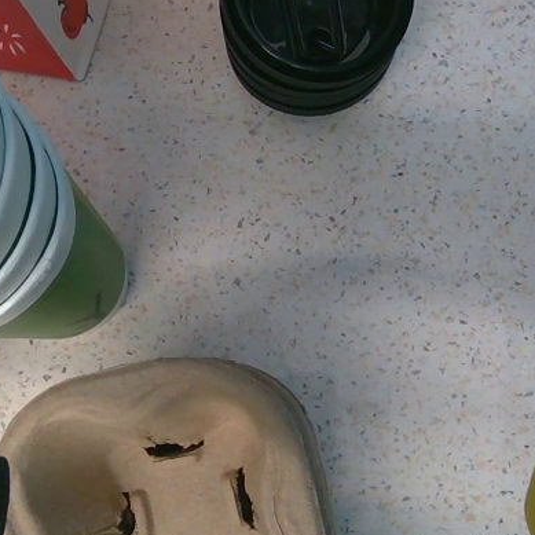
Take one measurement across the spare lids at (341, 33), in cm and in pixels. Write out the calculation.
True size ≈ 8.4 cm
Opposite edges: (223, 33), (405, 33)
Size in pixels = 405 − 223 = 182 px
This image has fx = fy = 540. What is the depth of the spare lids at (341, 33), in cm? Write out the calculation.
Distance = focal length × true size / size in pixels = 540 × 8.4 / 182 = 24.9 cm
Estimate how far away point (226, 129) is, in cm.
29.7
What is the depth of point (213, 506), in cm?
20.0
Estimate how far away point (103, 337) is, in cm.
28.0
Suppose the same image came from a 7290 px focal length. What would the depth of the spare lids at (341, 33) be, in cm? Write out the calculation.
Distance = focal length × true size / size in pixels = 7290 × 8.4 / 182 = 336.5 cm
